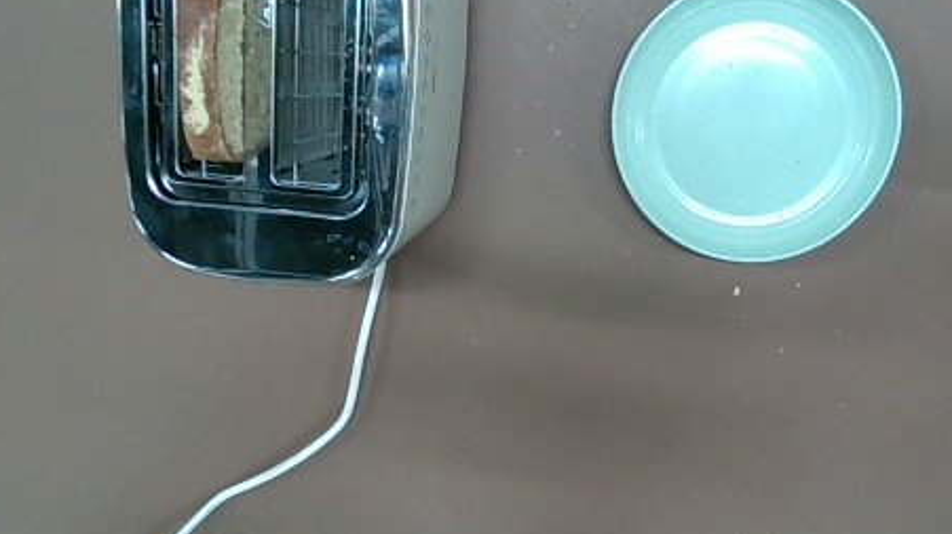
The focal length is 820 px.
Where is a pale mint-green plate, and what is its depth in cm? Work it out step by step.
Location: (760, 98)
Opposite edges: (613, 117), (900, 117)
Apparent size = 900 − 613 = 287 px
True size ≈ 19.7 cm
Distance = focal length × true size / apparent size = 820 × 19.7 / 287 = 56.3 cm
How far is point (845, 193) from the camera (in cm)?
57.8
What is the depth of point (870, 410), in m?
0.629
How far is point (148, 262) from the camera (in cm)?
63.5
